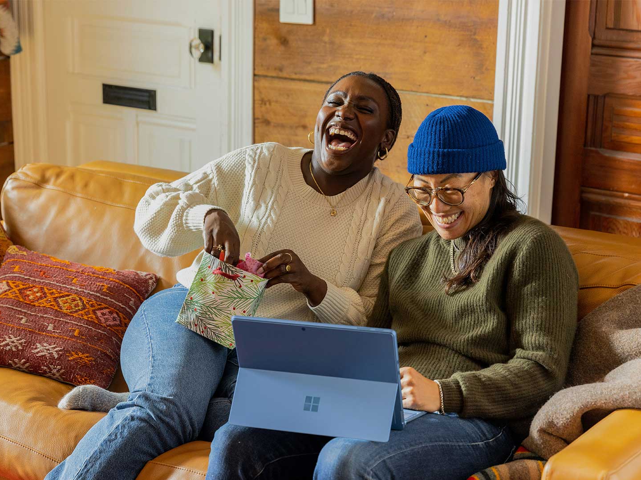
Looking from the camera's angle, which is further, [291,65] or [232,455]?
[291,65]

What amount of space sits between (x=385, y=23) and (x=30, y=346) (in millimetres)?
1708

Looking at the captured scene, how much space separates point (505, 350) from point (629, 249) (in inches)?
17.5

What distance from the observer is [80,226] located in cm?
242

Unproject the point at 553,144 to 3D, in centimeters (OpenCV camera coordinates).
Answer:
(76, -31, 292)

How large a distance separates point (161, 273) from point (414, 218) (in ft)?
2.31

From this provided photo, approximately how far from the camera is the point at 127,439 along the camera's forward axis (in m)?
1.69

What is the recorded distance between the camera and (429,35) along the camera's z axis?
3051 millimetres

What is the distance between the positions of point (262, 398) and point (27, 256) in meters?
1.07

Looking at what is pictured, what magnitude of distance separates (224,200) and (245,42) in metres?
1.47

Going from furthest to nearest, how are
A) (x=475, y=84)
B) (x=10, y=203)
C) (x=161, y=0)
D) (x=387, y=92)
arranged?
(x=161, y=0), (x=475, y=84), (x=10, y=203), (x=387, y=92)

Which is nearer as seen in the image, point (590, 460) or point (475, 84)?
point (590, 460)

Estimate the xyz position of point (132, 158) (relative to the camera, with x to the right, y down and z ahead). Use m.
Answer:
(-0.83, -0.36, 3.88)

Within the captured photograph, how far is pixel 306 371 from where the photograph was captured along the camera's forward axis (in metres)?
1.50

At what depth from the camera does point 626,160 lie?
2821mm

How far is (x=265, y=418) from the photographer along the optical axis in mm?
1512

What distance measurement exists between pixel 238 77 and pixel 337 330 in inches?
88.2

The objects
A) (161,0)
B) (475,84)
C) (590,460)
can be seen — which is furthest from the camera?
(161,0)

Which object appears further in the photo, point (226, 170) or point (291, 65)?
point (291, 65)

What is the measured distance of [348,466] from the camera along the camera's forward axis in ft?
4.73

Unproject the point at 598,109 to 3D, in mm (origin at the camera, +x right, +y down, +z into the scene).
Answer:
(891, -418, 2847)

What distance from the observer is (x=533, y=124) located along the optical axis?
2.88 m

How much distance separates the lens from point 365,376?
4.78ft
